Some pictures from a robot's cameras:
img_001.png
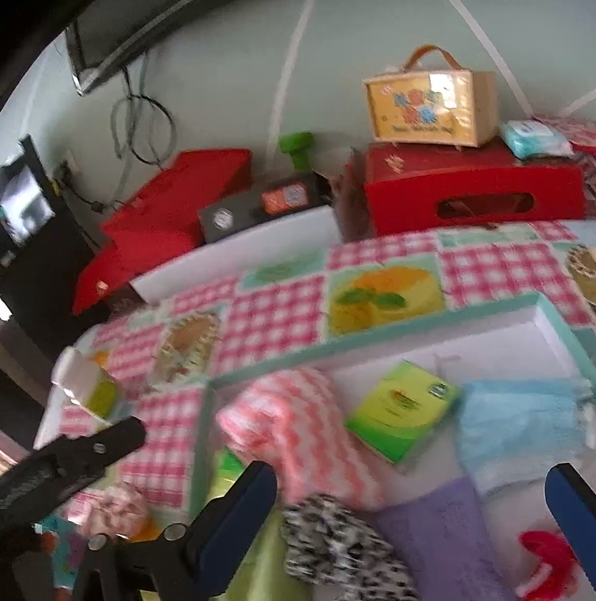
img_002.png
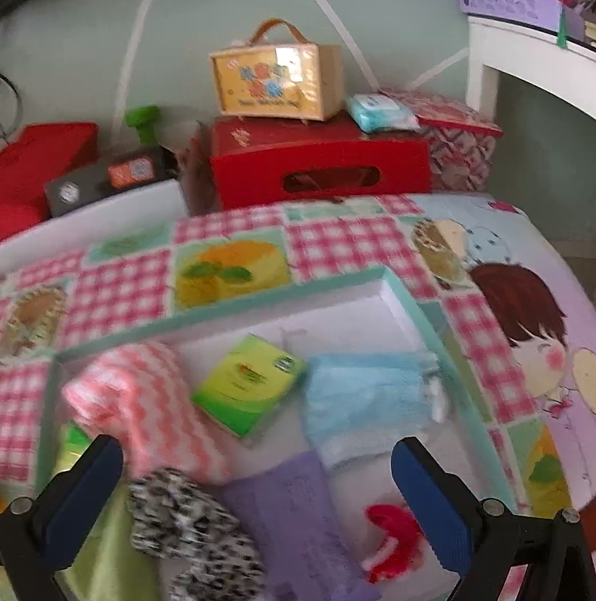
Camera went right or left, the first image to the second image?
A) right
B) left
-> A
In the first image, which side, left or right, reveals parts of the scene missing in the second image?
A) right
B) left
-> B
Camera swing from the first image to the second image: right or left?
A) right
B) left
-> A
